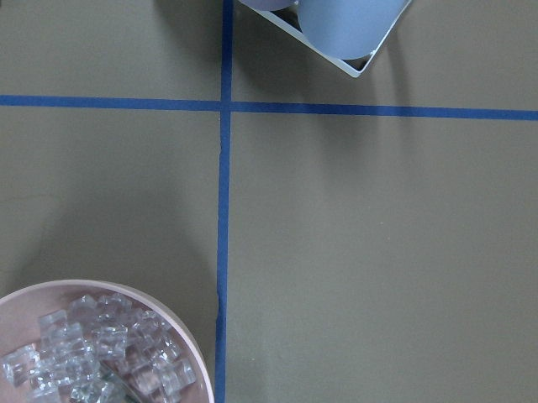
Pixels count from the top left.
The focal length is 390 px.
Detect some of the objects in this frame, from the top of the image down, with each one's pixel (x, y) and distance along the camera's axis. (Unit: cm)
light blue cup: [343, 29], 29.2 cm
clear plastic cube: [110, 308], 33.8 cm
pink bowl: [20, 310], 30.3 cm
clear plastic cube: [82, 311], 33.6 cm
clear plastic cube: [56, 319], 33.3 cm
clear plastic cube: [148, 325], 33.9 cm
clear plastic cube: [58, 338], 33.1 cm
clear plastic cube: [110, 342], 33.5 cm
clear plastic cube: [166, 349], 34.4 cm
clear plastic cube: [133, 358], 34.1 cm
clear plastic cube: [18, 365], 32.5 cm
clear plastic cube: [85, 368], 33.0 cm
clear plastic cube: [187, 374], 34.6 cm
clear plastic cube: [145, 378], 34.5 cm
clear plastic cube: [42, 378], 32.6 cm
clear plastic cube: [171, 384], 34.6 cm

